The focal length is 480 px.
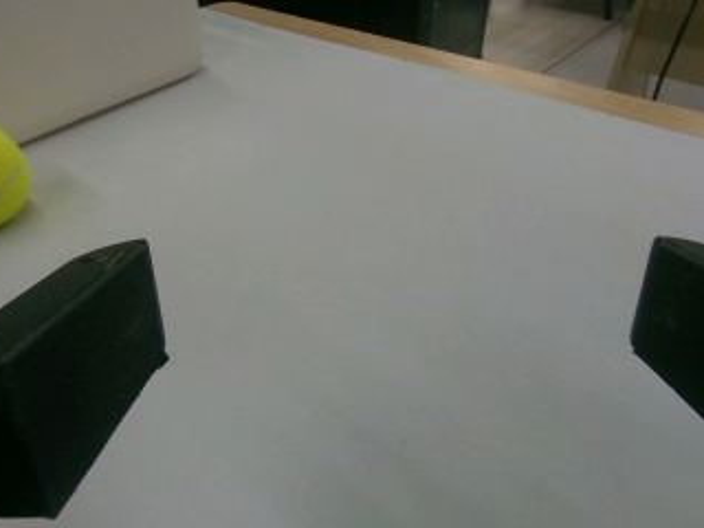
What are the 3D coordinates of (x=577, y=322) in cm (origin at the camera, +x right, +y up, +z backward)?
(10.7, -2.8, -22.4)

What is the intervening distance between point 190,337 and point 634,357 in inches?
7.94

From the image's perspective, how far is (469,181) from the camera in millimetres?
316

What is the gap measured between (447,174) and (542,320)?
0.435 ft

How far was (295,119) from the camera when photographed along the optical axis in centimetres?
38.8

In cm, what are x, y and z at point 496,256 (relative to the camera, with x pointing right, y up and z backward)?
(7.9, 0.4, -26.1)

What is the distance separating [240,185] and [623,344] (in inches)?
9.49

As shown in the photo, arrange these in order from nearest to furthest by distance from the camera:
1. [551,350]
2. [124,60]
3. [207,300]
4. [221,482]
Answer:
[221,482], [551,350], [207,300], [124,60]

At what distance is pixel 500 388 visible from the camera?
20.0 centimetres

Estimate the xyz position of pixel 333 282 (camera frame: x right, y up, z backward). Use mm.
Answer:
(-10, -10, -250)

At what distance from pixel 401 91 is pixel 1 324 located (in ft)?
1.34

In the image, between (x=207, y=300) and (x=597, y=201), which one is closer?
(x=207, y=300)

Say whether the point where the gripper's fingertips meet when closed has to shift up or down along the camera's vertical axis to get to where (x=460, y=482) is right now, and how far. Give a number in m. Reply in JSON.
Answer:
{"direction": "down", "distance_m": 0.073}

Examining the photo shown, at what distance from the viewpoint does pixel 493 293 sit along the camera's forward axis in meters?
0.24

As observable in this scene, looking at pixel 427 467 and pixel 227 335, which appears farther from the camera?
pixel 227 335

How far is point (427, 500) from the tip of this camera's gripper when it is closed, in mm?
96

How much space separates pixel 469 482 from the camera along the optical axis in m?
0.17

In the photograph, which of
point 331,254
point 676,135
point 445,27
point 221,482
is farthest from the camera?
point 445,27

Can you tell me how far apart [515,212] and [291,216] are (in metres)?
0.14

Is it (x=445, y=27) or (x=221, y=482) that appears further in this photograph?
(x=445, y=27)

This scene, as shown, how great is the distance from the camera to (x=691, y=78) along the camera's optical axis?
1.33 m

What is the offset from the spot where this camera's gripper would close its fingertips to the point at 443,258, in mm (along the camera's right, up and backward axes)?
(39, 9, -149)

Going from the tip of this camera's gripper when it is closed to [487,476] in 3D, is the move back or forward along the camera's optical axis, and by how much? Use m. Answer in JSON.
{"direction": "forward", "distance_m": 0.061}

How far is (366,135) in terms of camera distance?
0.37m

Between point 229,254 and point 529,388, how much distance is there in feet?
0.56

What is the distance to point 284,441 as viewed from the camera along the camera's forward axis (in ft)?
0.61

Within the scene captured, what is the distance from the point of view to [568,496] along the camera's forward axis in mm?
166
